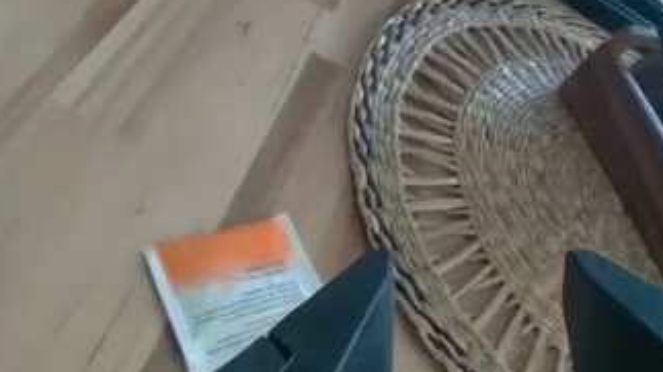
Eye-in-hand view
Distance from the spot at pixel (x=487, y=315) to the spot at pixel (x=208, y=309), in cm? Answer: About 13.5 cm.
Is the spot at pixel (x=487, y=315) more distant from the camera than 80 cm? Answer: No.
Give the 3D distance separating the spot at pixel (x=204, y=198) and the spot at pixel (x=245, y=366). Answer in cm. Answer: About 23.6 cm.
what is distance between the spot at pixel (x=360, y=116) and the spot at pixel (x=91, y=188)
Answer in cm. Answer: About 14.1 cm.
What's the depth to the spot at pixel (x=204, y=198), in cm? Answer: About 30.0 cm.
